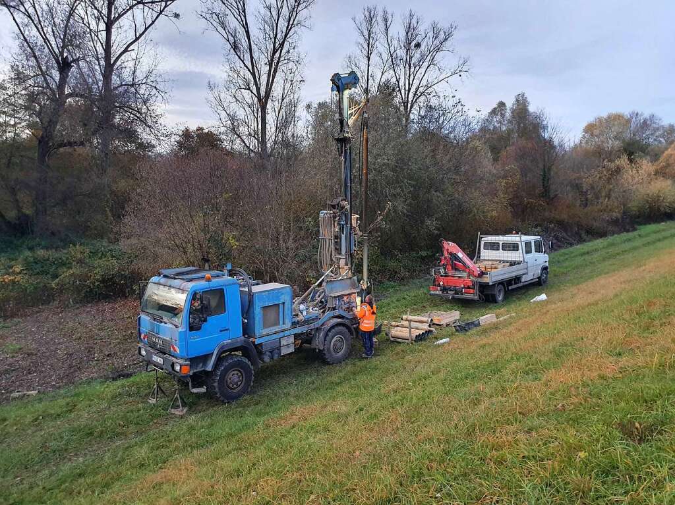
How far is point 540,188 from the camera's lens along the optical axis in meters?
34.5

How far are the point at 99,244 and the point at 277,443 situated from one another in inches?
680

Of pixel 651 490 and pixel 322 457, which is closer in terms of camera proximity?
pixel 651 490

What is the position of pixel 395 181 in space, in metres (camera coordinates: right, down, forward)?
(2.68, -3.31, 18.70)

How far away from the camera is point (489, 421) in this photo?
404 cm

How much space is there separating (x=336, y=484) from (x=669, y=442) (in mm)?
2648

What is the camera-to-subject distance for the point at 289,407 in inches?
260

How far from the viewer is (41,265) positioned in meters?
16.4

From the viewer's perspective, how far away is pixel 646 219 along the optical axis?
38.8m

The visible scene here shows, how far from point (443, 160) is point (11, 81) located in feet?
67.7

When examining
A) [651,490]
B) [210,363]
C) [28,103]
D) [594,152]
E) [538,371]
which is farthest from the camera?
[594,152]

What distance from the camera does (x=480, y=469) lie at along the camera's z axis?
328cm

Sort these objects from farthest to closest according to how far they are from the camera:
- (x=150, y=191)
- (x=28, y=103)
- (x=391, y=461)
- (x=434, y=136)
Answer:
(x=434, y=136) → (x=28, y=103) → (x=150, y=191) → (x=391, y=461)

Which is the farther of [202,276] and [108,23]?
[108,23]

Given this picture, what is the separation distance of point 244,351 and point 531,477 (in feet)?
18.5

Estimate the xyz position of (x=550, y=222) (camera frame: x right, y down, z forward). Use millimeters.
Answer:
(16875, -2347, 31844)

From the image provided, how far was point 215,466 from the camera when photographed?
473 centimetres

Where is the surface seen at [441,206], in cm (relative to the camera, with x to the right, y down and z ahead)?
(536, -238, 2077)

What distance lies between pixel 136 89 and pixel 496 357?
22.2 m

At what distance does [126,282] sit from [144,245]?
2.60 metres

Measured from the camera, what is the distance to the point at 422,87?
1128 inches

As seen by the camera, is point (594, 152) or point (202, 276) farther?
point (594, 152)

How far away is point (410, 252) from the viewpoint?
20.9 metres
